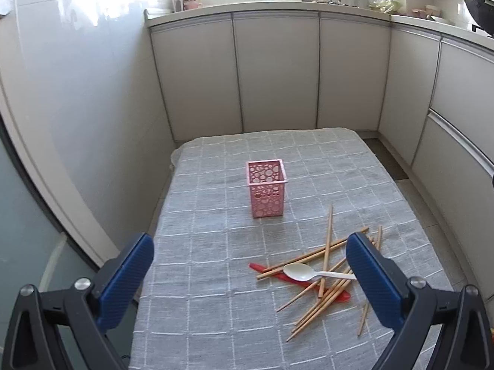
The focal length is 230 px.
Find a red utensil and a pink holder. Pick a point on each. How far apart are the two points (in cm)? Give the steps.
Red utensil: at (297, 282), depth ≈ 34.6 cm
Pink holder: at (266, 192), depth ≈ 43.1 cm
Gap across the image ≈ 15.2 cm
Depth gap = 43.1 − 34.6 = 8.5 cm
Straight-line distance = √(gap across the image² + depth gap²) = √(15.2² + 8.5²) = 17.4 cm
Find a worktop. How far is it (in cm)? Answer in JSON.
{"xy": [222, 338], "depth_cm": 27.6}
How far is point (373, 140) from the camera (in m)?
1.231
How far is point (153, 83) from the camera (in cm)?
93.4
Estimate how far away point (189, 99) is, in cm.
106.1
